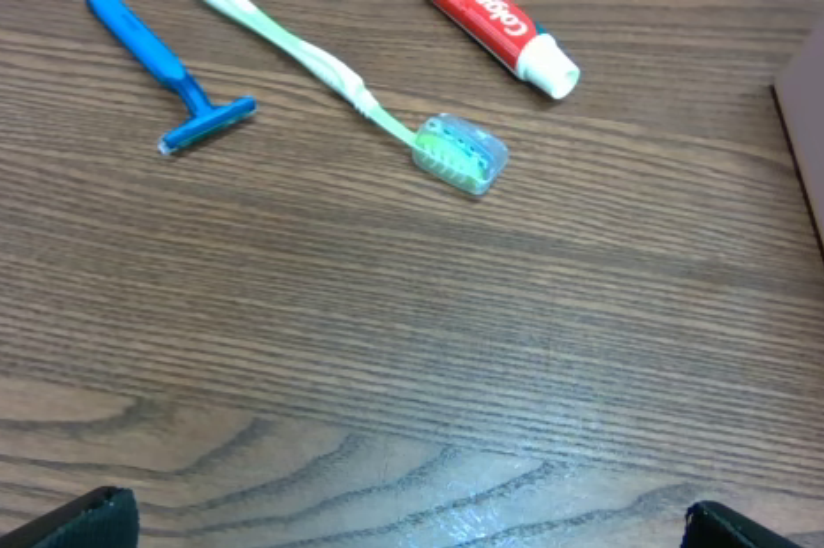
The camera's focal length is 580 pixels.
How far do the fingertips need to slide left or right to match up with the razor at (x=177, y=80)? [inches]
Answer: 3.6 in to the left.
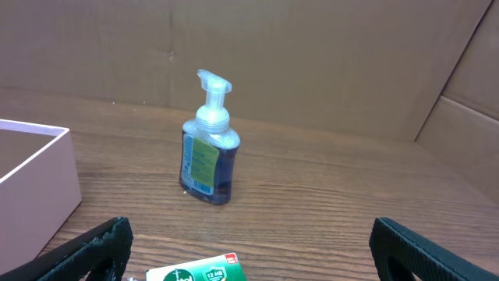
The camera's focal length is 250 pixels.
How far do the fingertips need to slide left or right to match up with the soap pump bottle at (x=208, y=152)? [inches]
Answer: 2.0 in to the left.
